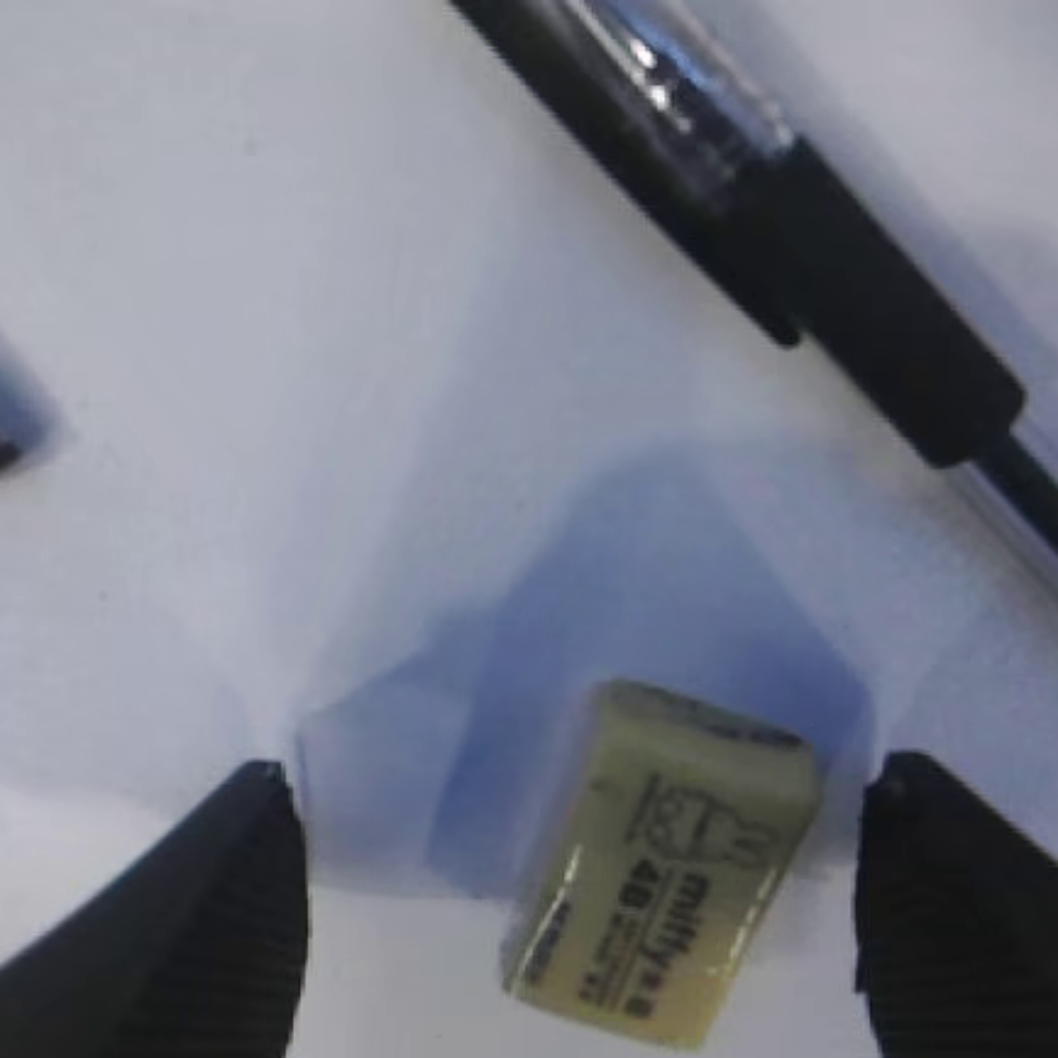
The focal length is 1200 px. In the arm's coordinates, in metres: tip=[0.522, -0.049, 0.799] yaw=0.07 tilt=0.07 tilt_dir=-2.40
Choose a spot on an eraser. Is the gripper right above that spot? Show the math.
Eraser: pixel (663, 866)
Spot straight below the gripper: (572, 790)
Error right in the image: about 0.009 m
Error up in the image: about -0.002 m
Image right, in the arm's axes = (cos(yaw), sin(yaw)) = (cos(0.07), sin(0.07)) = (0.998, 0.070)
Image up, in the arm's axes = (-sin(yaw), cos(yaw)) = (-0.070, 0.998)
Move = error right * image right + error up * image up = 0.009 * (0.998, 0.070) + (-0.002) * (-0.070, 0.998) = (0.009, -0.001) m
New position = tip + move = (0.522, -0.049) + (0.009, -0.001) = (0.531, -0.050) m
Length of the move = sqrt(0.009^2 + (-0.001)^2) = 0.009 m
Lined up (within 0.02 m)? 0.009 < 0.02, so yes
